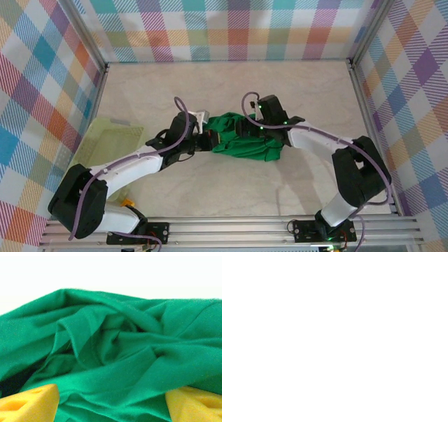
How much should the hand move up or down, in its own frame, to line up with the t-shirt located at (114, 353)?
=> up 17 mm
Is the gripper going to be short of the t-shirt located at (114, 353) even after moving 9 mm in the direction it points?
=> yes
